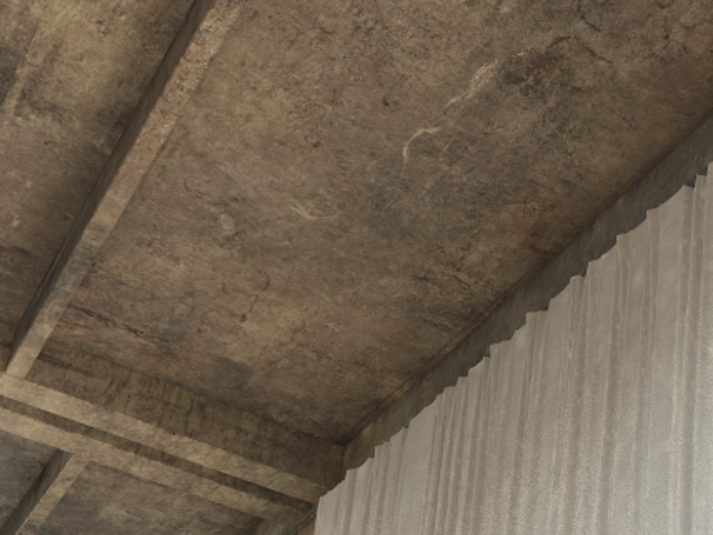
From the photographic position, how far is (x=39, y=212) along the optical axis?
13018mm

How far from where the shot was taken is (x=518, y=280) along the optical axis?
12.9m

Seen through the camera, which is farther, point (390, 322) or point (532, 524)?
point (390, 322)

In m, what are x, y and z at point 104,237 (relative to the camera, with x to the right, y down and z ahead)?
(-2.06, -0.23, 12.27)

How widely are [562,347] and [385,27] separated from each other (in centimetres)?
271

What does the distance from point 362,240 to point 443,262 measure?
729 millimetres

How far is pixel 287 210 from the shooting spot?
1259 cm

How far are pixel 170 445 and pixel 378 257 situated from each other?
11.2ft

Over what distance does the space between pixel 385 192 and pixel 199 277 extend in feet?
7.10

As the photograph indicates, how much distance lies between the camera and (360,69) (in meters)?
11.2

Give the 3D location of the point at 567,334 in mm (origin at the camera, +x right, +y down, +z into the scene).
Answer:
(1623, 514, 11468)

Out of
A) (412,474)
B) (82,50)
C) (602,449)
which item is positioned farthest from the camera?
(412,474)

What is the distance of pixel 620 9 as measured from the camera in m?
10.5

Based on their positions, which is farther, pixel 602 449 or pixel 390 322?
pixel 390 322

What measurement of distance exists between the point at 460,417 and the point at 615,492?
297 cm

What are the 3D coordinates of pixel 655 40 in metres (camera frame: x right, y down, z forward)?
(2.05, -1.50, 10.67)

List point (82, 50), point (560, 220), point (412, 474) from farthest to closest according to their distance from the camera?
point (412, 474) → point (560, 220) → point (82, 50)

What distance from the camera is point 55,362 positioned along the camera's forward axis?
14486 millimetres

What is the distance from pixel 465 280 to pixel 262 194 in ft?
6.40

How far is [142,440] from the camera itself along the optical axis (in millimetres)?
14882

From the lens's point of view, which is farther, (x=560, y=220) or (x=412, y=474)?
(x=412, y=474)

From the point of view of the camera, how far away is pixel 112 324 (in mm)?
14251

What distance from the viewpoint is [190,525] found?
17510 millimetres
